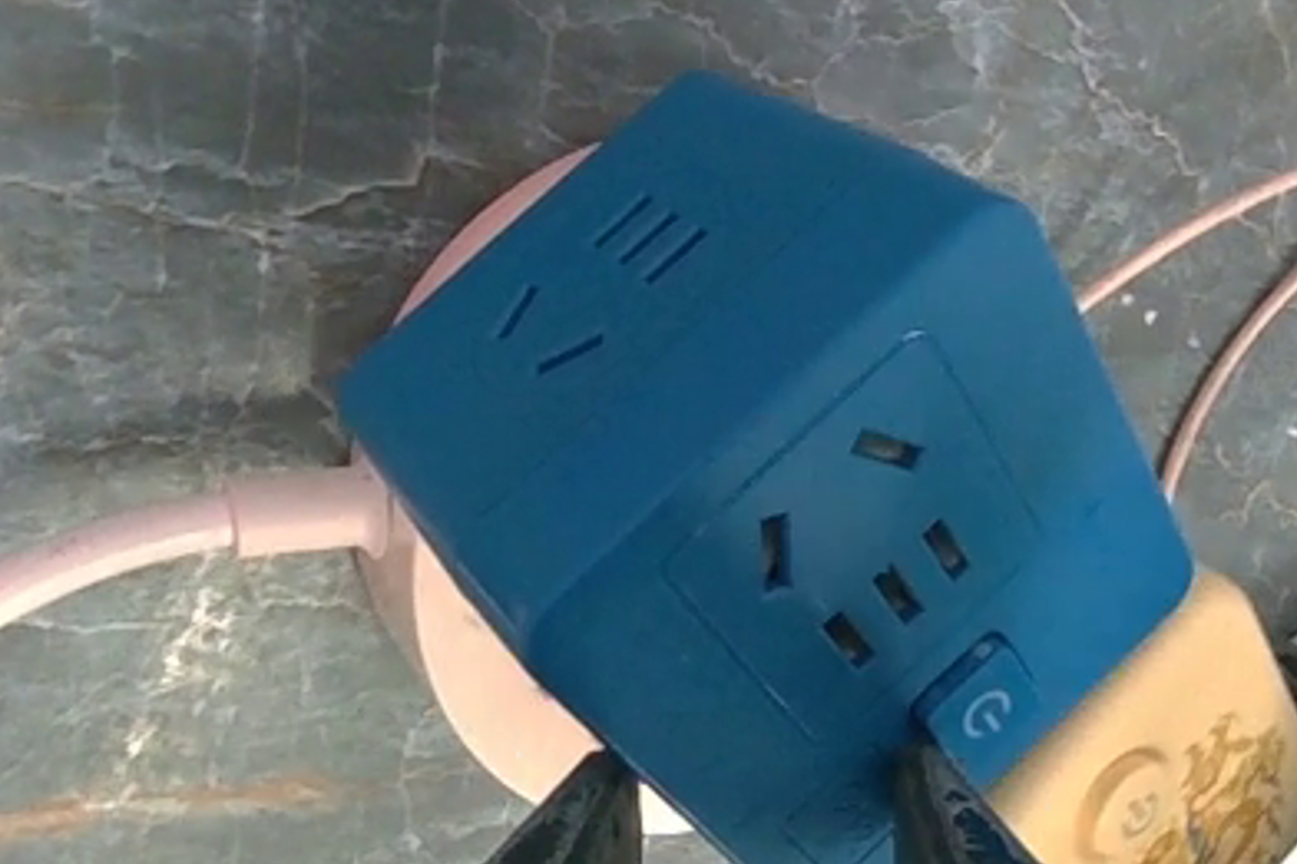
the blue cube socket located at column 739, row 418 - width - 7.6 cm.
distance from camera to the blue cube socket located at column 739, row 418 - 12.1 cm.
